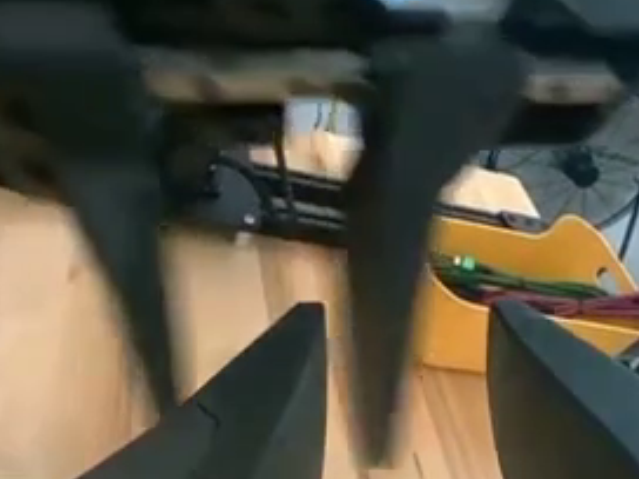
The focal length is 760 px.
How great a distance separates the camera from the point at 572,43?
165 millimetres

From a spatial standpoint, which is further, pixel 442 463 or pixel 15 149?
pixel 442 463

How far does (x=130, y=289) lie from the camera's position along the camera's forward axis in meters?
0.13

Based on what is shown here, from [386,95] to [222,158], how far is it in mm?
475

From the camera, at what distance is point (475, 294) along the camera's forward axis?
1.947 feet

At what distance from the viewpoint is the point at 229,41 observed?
15.8 centimetres

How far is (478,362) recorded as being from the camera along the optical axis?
564mm

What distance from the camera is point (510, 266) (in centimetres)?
68.2

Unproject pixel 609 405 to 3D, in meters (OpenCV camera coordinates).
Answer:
(0.028, 0.016, 0.073)

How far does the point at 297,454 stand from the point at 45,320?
43.2 cm

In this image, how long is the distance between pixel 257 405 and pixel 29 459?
37.3cm

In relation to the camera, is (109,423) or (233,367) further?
(109,423)

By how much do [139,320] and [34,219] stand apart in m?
0.44

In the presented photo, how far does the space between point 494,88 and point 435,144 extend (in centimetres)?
1.8

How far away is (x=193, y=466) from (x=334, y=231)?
1.859 feet

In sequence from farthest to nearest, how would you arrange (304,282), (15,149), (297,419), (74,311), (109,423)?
(304,282), (74,311), (109,423), (15,149), (297,419)

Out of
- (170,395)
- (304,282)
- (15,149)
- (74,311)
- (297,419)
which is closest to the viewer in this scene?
(297,419)

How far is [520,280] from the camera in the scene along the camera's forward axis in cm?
61.8

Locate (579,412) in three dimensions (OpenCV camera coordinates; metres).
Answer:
(0.026, 0.017, 0.075)

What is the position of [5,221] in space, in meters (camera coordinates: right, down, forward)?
(-0.213, -0.012, 0.521)

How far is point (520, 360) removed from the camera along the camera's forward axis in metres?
0.09

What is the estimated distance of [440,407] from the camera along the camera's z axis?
53.9cm

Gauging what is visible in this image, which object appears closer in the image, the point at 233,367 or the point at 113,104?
the point at 233,367
